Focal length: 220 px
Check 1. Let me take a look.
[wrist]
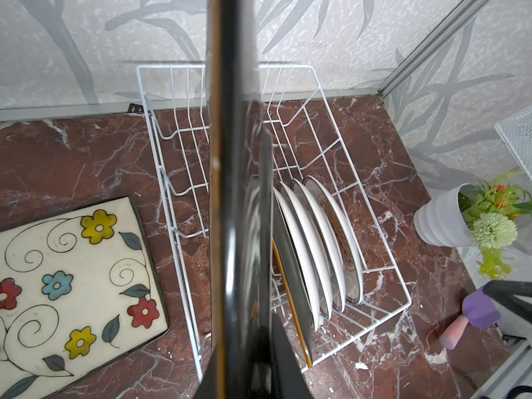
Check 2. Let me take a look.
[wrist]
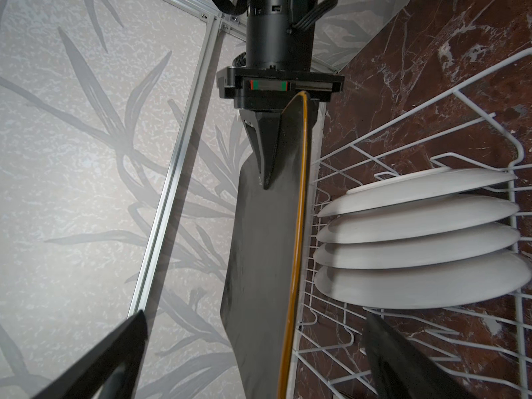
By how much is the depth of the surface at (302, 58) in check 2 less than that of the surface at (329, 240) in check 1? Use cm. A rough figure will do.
9cm

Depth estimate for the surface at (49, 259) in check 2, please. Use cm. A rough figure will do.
43cm

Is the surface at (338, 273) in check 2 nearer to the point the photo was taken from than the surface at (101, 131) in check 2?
yes

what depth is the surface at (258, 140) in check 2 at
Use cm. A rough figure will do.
20cm

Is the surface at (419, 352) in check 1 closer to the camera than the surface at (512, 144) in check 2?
no

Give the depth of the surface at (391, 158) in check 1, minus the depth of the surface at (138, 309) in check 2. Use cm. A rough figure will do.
19cm

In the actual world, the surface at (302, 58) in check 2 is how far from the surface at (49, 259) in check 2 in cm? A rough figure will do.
58cm

